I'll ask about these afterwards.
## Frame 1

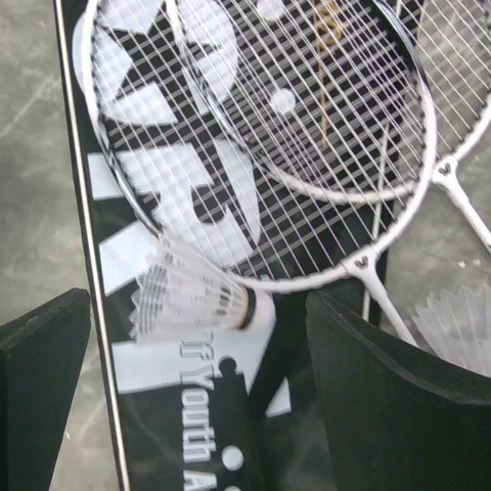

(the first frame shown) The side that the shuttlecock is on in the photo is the right.
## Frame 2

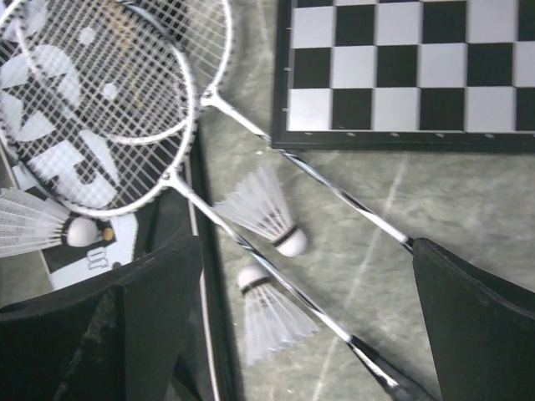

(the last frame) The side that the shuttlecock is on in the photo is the left.
